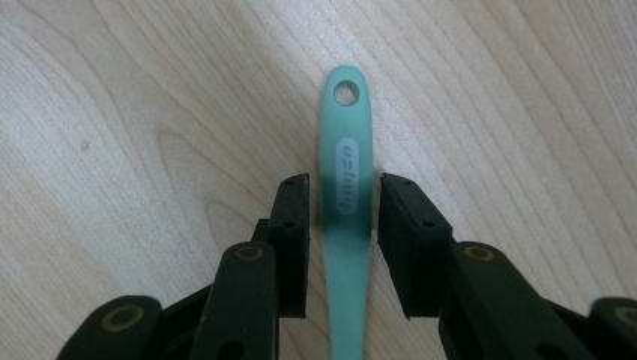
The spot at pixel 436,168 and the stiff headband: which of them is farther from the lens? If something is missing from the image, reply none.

none

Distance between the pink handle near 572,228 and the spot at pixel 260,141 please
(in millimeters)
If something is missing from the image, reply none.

none

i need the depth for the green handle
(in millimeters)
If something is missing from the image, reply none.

90

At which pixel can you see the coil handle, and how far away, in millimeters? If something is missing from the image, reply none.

none

